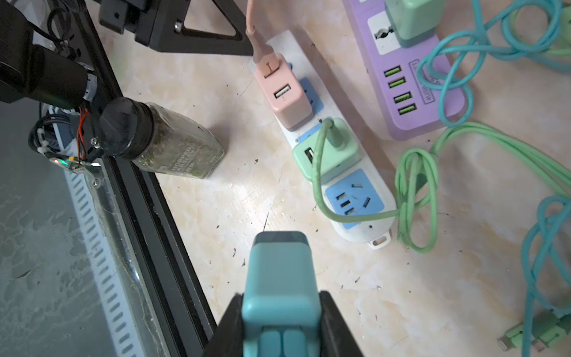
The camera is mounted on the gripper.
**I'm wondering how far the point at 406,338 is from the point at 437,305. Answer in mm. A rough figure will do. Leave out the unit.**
34

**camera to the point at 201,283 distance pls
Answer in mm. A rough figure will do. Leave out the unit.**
263

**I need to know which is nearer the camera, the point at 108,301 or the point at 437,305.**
point at 437,305

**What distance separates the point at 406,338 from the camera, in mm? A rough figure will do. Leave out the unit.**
200

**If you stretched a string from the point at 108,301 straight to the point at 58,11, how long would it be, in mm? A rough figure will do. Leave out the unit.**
431

